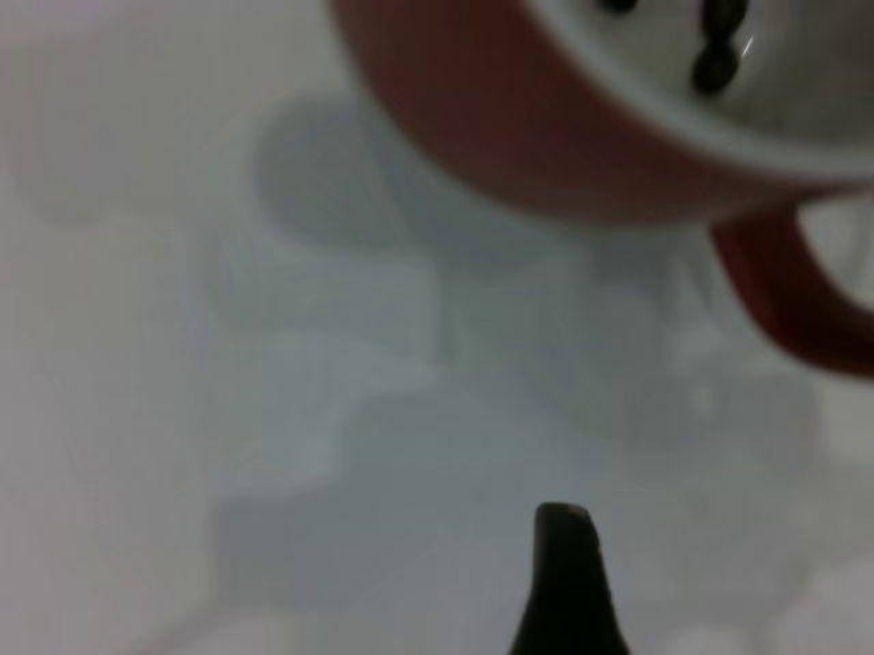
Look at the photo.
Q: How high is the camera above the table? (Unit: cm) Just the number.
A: 16.2
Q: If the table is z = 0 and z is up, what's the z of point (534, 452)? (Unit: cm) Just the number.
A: 0.0
